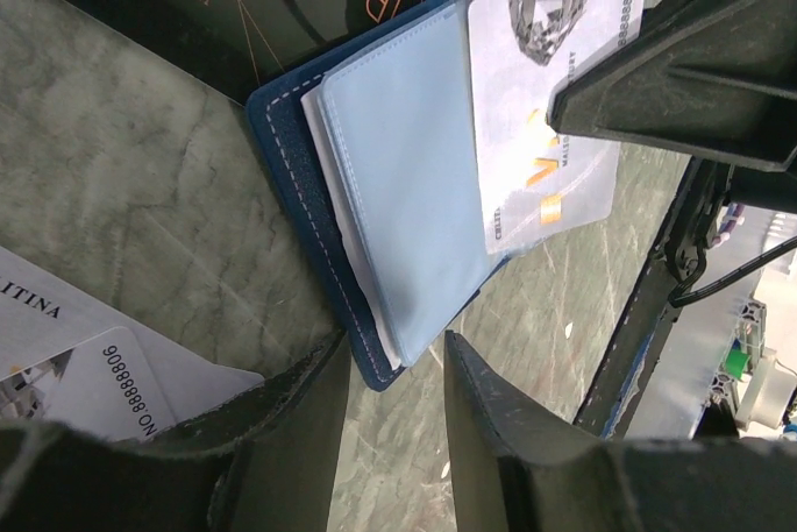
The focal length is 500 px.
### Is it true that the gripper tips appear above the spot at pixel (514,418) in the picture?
Yes

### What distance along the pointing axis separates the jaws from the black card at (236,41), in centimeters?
Approximately 2.3cm

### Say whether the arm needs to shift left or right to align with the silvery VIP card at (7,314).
Left

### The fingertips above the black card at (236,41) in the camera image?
No

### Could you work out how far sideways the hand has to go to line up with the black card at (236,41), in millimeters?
31mm to the left

